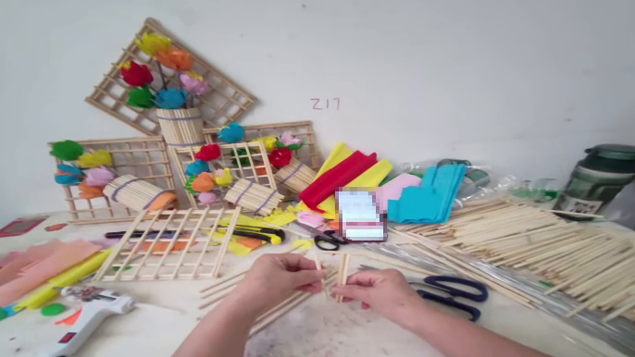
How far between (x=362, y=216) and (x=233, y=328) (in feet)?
1.145

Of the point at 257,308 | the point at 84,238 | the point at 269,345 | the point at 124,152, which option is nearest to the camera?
the point at 257,308

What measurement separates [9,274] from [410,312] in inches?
22.95

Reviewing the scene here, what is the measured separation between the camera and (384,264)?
0.425 meters

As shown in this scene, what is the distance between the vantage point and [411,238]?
488 mm

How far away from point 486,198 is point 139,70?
0.702 m

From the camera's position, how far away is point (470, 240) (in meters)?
0.440

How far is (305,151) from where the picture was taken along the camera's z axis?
27.00 inches

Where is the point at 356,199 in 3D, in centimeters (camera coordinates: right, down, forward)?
(7.8, 5.7, 56.7)

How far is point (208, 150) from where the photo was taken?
535 millimetres

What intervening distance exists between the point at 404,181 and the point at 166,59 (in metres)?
0.524

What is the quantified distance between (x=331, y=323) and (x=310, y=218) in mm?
268

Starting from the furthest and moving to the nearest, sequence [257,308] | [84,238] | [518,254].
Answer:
[84,238] > [518,254] > [257,308]

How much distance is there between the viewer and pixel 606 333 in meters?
0.282

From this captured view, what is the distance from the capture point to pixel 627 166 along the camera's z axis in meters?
0.484

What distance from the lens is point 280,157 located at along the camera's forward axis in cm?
60.2

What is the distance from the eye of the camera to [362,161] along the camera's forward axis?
658 millimetres

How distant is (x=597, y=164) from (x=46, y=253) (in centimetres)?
95.3

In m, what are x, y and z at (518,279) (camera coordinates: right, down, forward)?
(0.278, 0.185, 0.375)

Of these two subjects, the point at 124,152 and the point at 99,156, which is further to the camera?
the point at 124,152

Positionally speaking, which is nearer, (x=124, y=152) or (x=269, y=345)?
(x=269, y=345)

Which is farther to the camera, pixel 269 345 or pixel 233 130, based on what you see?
pixel 233 130

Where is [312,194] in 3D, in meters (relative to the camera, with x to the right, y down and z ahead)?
(-0.008, 0.042, 0.549)
